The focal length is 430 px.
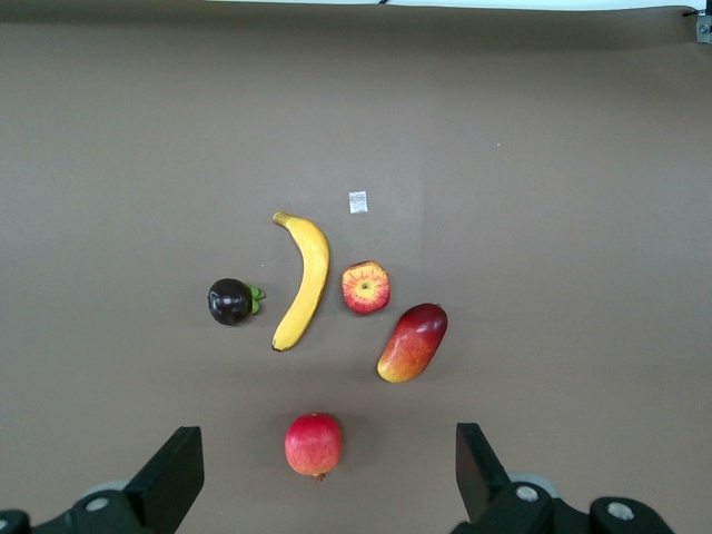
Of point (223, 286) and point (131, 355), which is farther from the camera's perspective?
point (131, 355)

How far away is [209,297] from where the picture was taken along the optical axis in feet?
1.845

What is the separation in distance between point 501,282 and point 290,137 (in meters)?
0.361

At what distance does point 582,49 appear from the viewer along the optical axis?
1.989ft

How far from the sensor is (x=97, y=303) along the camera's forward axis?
23.91 inches

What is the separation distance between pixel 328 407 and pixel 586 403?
37.0cm

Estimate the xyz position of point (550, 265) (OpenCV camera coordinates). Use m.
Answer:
(0.272, -0.009, 0.612)

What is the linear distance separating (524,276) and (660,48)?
1.235 feet

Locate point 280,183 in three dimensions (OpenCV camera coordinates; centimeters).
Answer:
(-11.1, -12.5, 60.8)

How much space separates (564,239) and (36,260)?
2.464 feet

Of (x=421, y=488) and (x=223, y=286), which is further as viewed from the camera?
(x=421, y=488)

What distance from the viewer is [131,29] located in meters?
0.601

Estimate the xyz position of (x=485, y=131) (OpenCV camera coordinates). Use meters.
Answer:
(0.179, -0.198, 0.608)

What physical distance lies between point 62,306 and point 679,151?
90.5 cm

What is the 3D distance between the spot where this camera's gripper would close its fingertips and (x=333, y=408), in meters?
0.469

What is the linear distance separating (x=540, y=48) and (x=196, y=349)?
0.649 metres

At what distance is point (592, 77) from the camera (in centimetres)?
60.8

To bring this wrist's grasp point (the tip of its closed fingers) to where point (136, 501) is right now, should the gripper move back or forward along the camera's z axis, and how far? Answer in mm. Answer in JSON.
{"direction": "back", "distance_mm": 53}

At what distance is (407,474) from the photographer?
0.615 meters

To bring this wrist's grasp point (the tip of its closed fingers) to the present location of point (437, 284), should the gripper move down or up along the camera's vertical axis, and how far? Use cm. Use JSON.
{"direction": "up", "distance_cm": 4.5}

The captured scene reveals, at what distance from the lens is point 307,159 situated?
607mm

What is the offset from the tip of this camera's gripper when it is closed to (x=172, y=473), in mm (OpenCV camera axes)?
(-44, -3, -39)

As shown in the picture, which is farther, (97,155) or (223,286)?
(97,155)

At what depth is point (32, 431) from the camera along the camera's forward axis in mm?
609

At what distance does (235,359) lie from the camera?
2.005 ft
